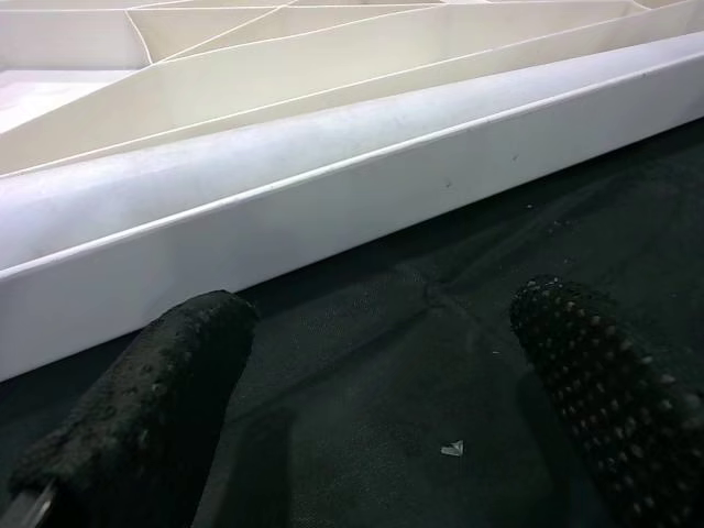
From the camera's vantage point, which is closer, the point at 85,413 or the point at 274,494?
the point at 85,413

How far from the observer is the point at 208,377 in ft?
0.24

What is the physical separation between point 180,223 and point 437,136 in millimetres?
75

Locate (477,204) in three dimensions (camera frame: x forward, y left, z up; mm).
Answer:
(173, -49, 22)

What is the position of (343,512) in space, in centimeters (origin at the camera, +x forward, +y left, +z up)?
(9.9, 0.2, -5.6)

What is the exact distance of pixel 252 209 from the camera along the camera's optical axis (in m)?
0.12

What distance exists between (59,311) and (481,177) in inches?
5.14

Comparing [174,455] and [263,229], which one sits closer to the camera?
[174,455]

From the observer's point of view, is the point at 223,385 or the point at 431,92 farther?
the point at 431,92

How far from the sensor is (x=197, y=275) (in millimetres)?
122

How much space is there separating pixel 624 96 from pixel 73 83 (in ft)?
0.92

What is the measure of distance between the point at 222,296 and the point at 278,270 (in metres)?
0.04

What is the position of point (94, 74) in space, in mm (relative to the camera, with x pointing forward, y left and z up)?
(262, 153, 111)

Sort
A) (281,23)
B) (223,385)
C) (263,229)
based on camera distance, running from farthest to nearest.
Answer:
(281,23) → (263,229) → (223,385)

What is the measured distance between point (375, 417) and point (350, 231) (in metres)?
0.06

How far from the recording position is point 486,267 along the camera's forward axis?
0.495 feet

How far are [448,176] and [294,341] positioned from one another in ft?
0.23

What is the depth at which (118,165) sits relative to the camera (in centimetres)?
10.7

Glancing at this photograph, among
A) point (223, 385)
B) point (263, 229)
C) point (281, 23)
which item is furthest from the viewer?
point (281, 23)

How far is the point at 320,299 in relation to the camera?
0.465ft

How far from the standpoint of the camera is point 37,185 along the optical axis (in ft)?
0.33

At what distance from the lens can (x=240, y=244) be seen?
0.12 m

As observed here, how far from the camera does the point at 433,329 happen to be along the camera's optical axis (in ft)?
0.44
